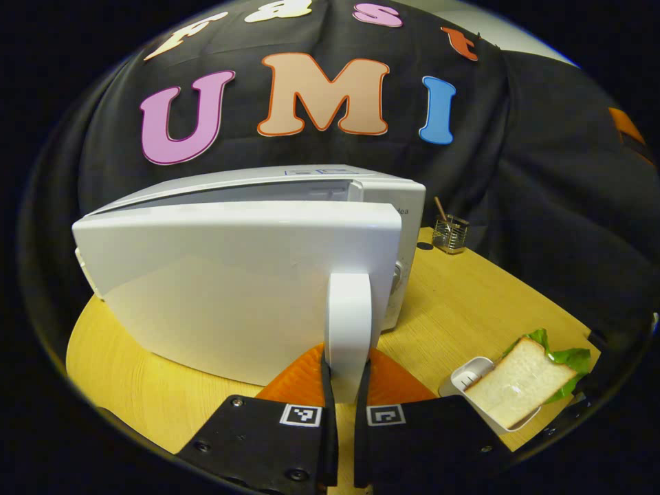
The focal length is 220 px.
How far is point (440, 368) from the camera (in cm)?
24.3
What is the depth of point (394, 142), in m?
0.54
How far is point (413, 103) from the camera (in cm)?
47.6
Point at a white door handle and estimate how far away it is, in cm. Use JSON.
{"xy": [350, 323], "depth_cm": 10.3}
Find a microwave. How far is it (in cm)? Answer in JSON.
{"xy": [235, 288], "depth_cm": 12.8}
